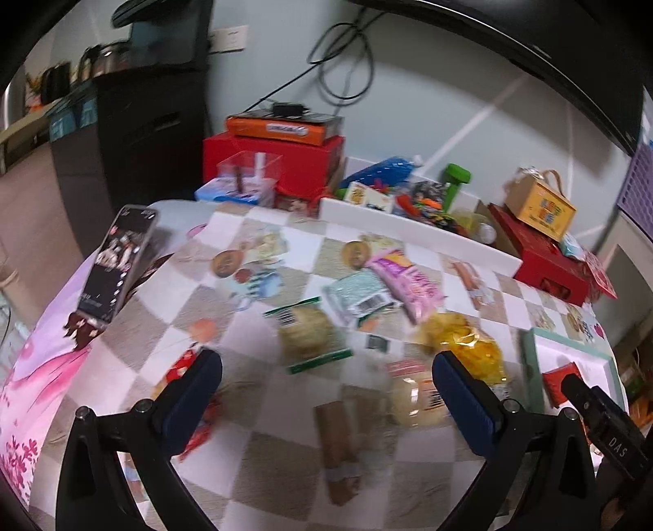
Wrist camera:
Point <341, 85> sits 0.504 meters from the camera.
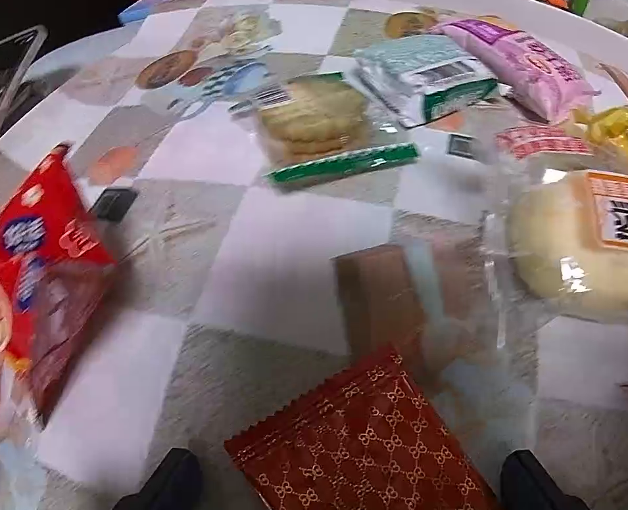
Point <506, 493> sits 0.091 meters from the camera.
